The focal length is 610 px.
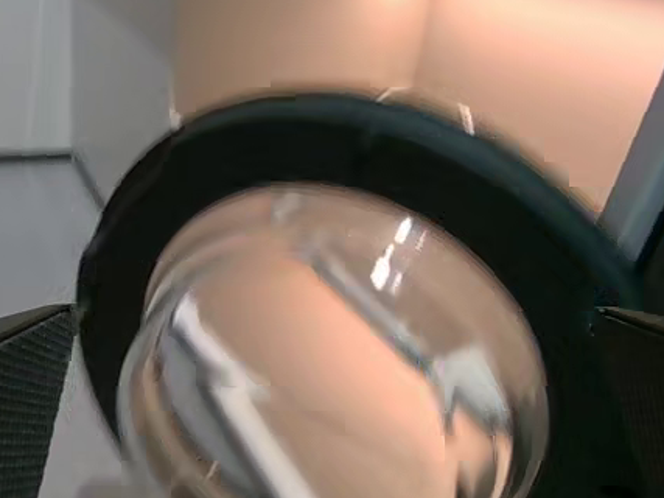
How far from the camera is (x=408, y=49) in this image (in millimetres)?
1112

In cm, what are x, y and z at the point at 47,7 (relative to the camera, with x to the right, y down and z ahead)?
(-68.1, -58.2, 141.3)

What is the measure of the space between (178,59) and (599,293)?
2.380ft

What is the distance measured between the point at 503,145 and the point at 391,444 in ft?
0.65

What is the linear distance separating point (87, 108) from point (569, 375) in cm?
131.9

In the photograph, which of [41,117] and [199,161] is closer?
[199,161]

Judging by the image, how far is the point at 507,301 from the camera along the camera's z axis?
34.5cm

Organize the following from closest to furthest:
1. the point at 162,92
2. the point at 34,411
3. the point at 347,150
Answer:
the point at 34,411 → the point at 347,150 → the point at 162,92

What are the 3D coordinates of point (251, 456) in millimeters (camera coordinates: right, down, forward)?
(-55, 141, 407)

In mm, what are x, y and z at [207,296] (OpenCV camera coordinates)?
(-81, 31, 393)

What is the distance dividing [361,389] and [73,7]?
1.34m

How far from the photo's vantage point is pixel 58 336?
9.8 centimetres

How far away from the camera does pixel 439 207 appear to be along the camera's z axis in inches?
13.14

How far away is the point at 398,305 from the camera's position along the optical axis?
36.0 cm

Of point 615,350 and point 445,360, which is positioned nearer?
point 615,350

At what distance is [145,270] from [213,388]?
0.307 feet

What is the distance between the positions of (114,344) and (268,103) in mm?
224

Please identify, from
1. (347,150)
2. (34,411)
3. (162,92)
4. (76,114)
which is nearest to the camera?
(34,411)

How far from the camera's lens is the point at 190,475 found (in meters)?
0.42

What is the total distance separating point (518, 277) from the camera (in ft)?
1.11

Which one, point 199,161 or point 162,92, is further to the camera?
point 162,92

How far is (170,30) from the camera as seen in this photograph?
2.956ft

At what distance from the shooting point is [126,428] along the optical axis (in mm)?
412
